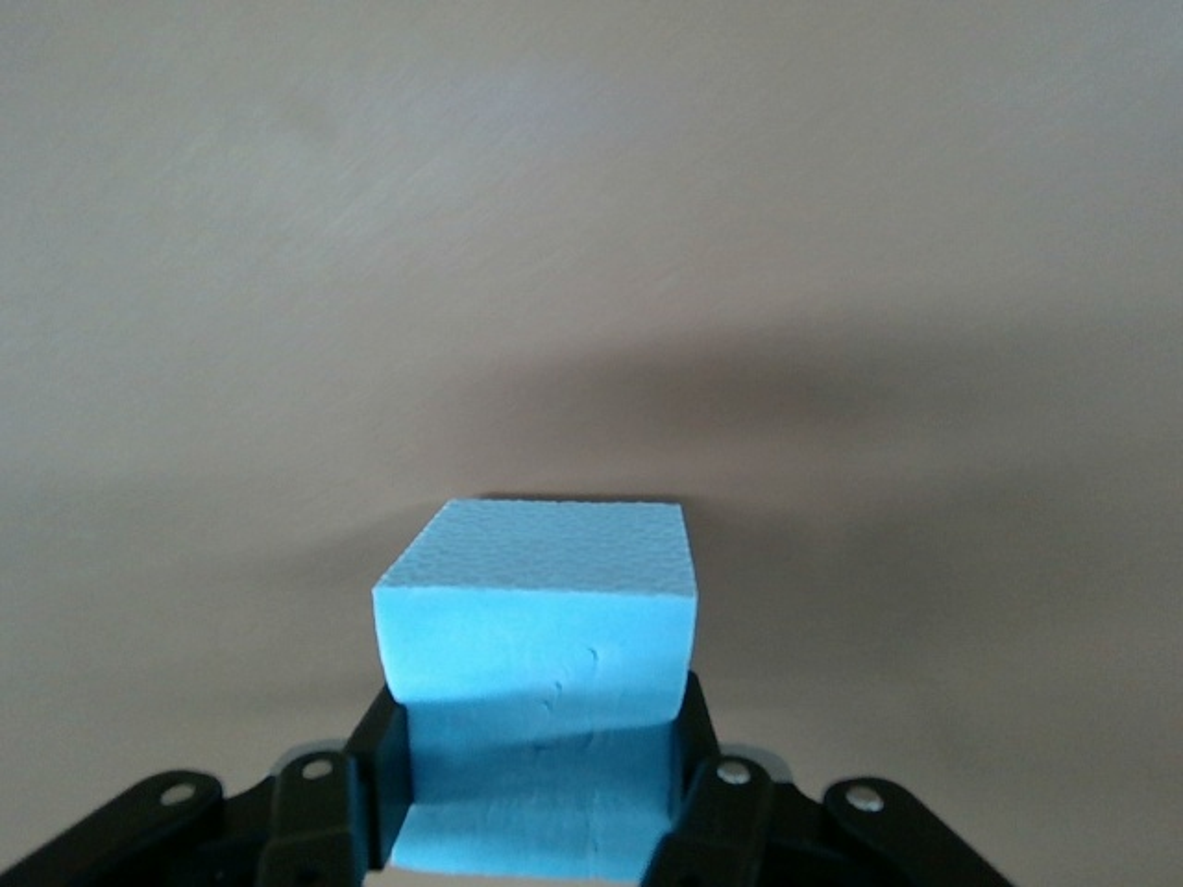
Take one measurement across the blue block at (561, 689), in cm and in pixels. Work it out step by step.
Real size ≈ 5.6 cm
Opposite edges: (391, 687), (683, 691)
Size in pixels = √((683 − 391)² + (691 − 687)²) = 292 px
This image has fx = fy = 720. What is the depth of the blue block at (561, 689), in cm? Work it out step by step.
Distance = focal length × real size ÷ size in pixels = 720 × 5.6 ÷ 292 = 13.8 cm
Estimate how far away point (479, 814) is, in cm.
14.4
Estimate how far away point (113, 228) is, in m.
0.18
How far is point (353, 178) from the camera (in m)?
0.18
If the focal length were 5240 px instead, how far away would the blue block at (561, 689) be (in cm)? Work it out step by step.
Distance = focal length × real size ÷ size in pixels = 5240 × 5.6 ÷ 292 = 100.5 cm
